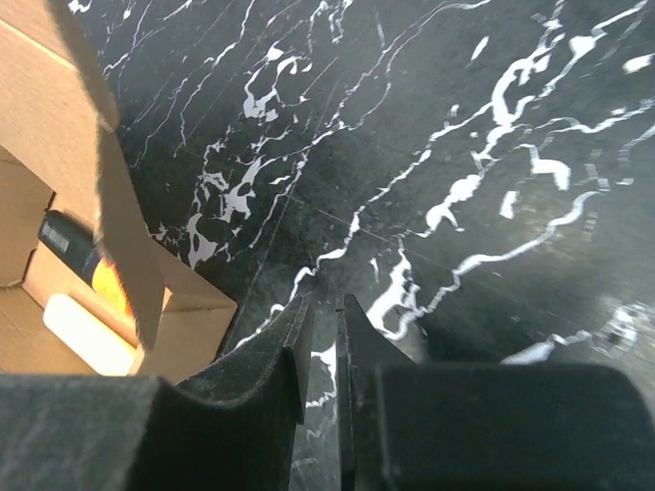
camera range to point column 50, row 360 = 267 millimetres.
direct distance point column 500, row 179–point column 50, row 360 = 269 millimetres.
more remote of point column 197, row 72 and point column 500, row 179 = Point column 197, row 72.
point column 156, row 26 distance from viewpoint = 284 millimetres.
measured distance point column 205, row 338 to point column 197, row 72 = 155 millimetres.
